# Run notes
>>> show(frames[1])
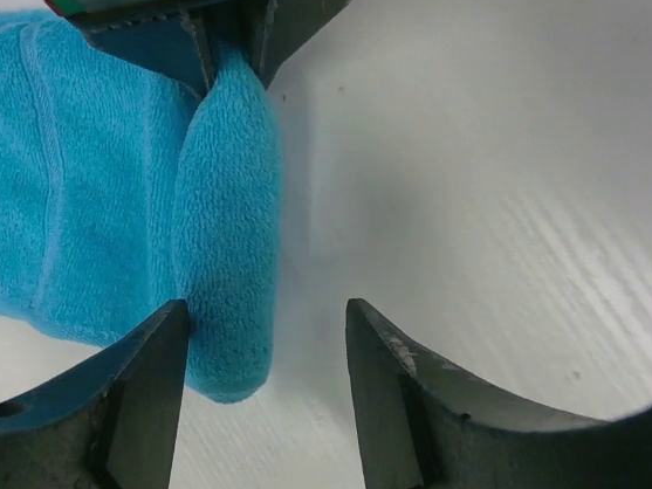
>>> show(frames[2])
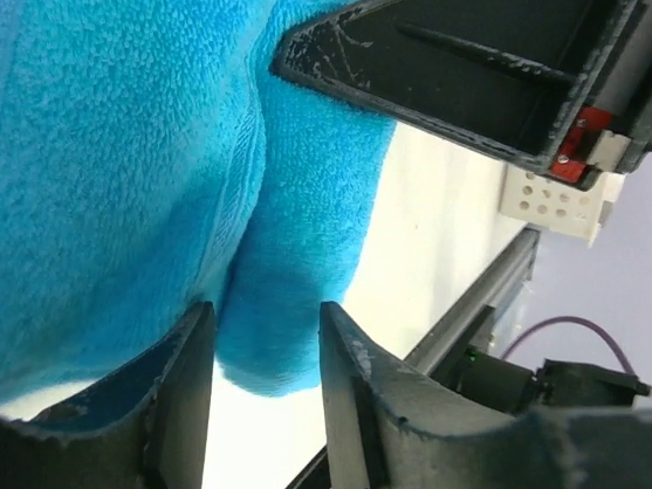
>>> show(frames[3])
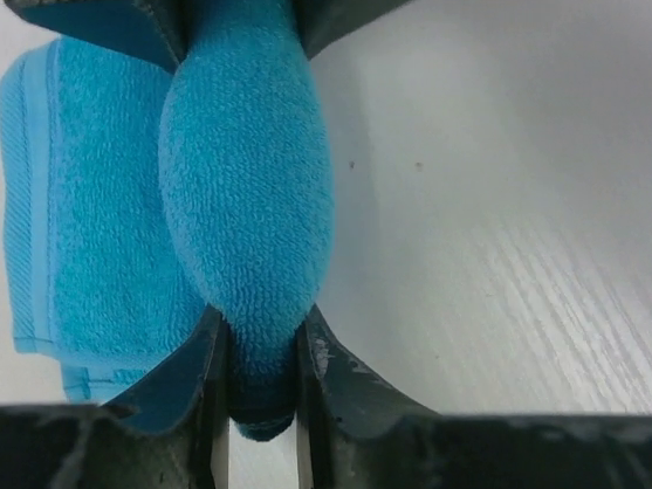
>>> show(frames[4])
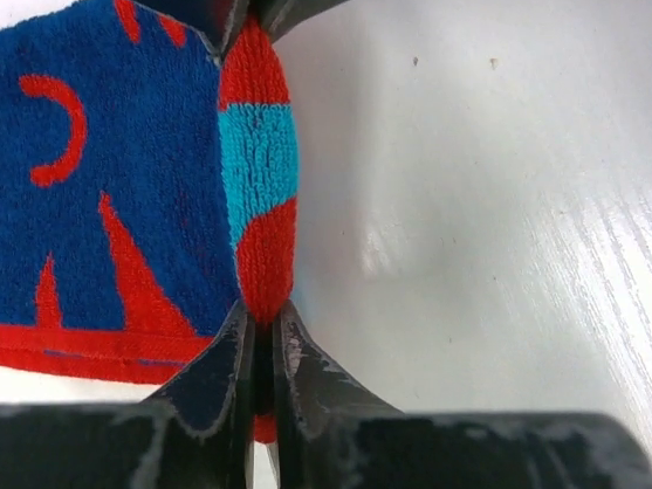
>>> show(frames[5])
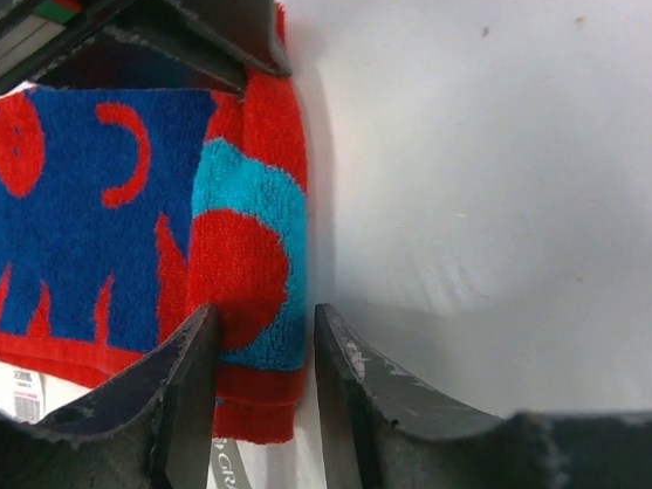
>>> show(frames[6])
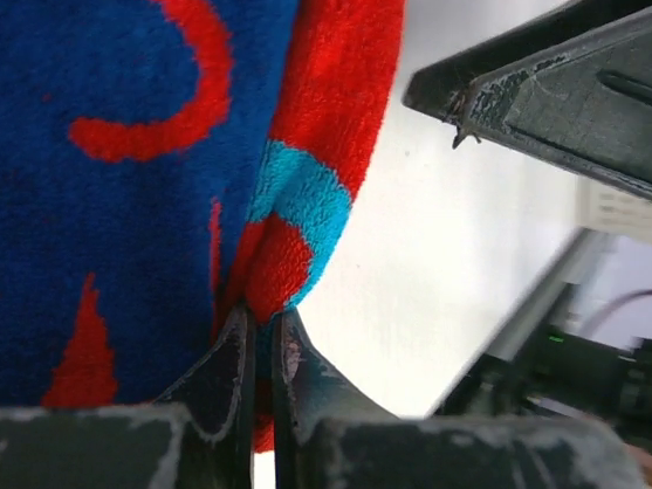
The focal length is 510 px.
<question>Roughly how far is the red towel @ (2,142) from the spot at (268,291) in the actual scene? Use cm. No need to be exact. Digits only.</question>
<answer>7</answer>
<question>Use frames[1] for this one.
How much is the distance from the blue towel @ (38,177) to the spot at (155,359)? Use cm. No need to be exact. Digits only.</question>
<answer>12</answer>
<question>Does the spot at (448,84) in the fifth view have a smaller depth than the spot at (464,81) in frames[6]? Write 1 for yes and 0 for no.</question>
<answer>1</answer>
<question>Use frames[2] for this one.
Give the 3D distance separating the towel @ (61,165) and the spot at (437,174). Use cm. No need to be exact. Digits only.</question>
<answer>27</answer>
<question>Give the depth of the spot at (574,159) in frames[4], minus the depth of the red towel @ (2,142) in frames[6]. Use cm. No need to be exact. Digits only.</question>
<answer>5</answer>
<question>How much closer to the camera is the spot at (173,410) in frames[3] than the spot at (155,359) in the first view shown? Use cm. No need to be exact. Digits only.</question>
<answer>3</answer>
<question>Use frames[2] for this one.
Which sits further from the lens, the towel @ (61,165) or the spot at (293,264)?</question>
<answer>spot at (293,264)</answer>
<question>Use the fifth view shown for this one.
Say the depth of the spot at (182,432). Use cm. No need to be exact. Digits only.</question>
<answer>8</answer>
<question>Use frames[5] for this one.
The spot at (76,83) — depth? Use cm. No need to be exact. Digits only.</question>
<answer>10</answer>
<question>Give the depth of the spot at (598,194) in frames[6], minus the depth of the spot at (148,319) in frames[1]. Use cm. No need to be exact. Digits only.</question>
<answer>38</answer>
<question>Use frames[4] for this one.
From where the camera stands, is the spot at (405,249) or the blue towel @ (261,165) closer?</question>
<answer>blue towel @ (261,165)</answer>
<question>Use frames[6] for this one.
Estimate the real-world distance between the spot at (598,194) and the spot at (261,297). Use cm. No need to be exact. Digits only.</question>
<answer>47</answer>
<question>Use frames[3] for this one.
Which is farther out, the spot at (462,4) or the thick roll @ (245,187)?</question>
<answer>spot at (462,4)</answer>
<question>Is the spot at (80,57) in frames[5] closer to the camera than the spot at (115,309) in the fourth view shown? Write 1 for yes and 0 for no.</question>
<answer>1</answer>
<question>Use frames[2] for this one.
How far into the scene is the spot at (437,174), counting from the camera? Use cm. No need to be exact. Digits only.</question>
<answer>34</answer>
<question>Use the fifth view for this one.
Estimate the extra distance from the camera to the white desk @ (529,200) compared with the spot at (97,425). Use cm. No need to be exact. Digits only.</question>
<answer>6</answer>
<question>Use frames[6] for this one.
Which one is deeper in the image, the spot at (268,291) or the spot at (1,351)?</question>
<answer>spot at (268,291)</answer>
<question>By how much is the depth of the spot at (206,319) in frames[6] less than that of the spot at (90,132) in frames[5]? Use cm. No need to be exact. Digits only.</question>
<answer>7</answer>
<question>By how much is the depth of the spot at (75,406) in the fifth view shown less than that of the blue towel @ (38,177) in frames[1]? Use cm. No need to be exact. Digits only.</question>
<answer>11</answer>
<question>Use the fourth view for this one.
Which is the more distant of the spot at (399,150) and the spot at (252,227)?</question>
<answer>spot at (399,150)</answer>
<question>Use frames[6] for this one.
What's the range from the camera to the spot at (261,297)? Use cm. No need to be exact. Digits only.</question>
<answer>13</answer>
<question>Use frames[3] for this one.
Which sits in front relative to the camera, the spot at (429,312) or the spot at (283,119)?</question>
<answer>spot at (283,119)</answer>
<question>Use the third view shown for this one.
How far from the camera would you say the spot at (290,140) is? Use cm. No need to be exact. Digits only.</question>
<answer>12</answer>
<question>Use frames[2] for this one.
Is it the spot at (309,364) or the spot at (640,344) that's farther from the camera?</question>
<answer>spot at (640,344)</answer>
